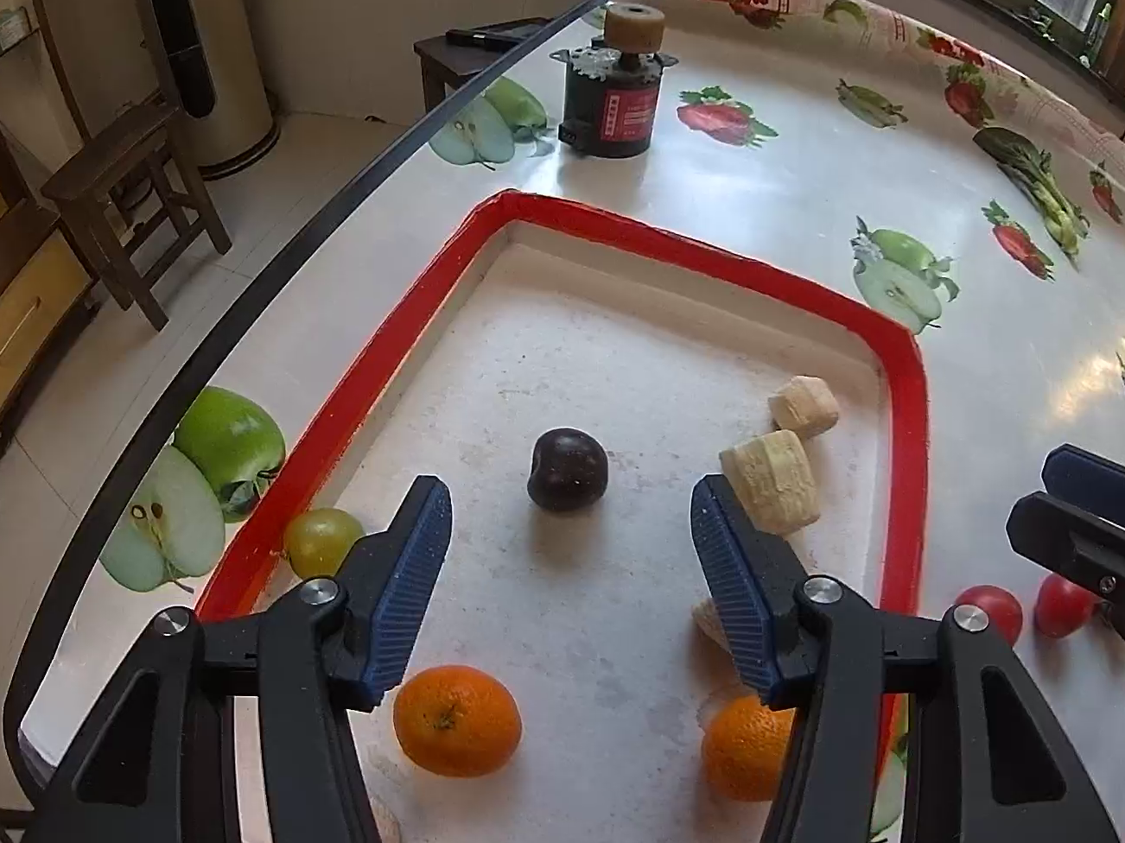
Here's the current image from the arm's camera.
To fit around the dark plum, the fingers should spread 2.6 cm.
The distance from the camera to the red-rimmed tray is 19.6 cm.
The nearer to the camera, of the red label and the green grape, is the green grape.
